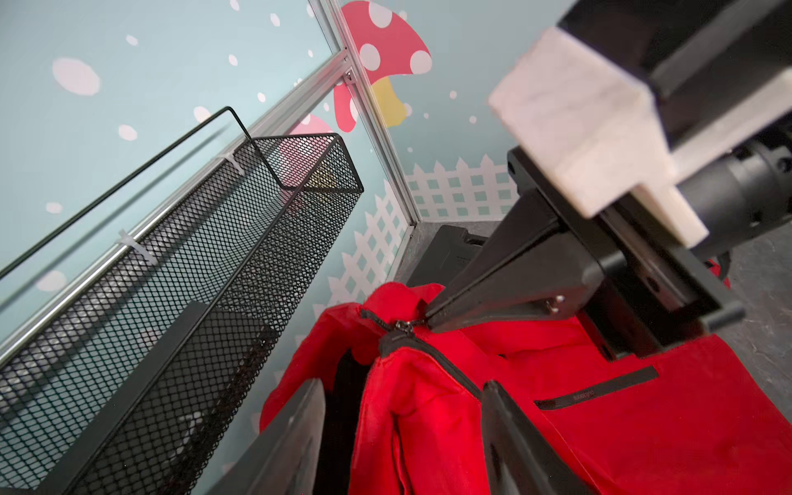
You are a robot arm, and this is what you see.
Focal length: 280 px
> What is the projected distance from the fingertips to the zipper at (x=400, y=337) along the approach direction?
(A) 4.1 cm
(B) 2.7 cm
A
